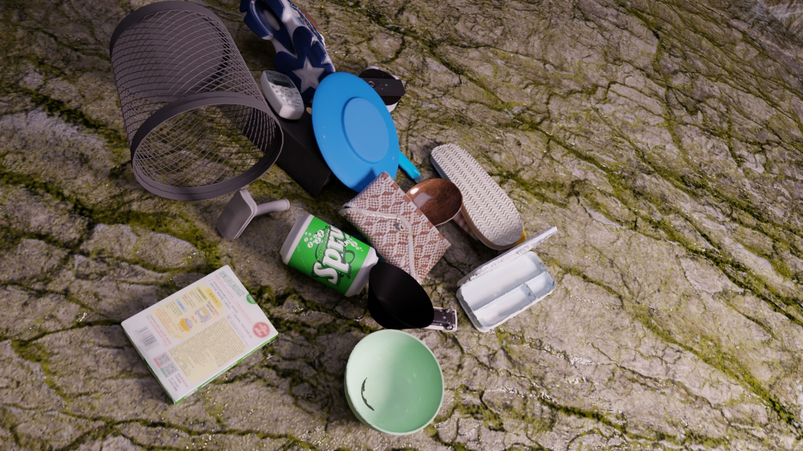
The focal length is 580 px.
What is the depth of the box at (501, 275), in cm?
101.8
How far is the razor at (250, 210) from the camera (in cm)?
92.4
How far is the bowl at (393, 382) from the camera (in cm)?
84.4
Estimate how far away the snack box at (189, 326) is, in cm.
81.2
